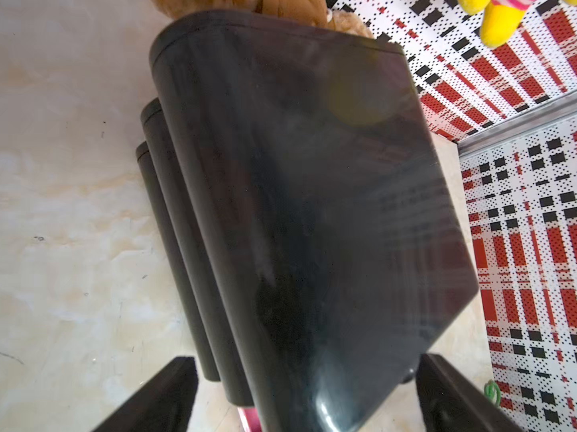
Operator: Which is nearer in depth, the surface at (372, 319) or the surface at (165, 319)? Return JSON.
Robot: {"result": "surface at (372, 319)"}
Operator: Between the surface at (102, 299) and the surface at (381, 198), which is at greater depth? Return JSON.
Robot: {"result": "surface at (102, 299)"}
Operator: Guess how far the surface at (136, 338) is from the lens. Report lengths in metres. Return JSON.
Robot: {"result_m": 0.236}
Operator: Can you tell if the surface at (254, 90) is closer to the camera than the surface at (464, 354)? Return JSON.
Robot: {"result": true}
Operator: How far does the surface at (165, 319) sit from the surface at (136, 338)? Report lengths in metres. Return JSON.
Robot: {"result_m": 0.025}
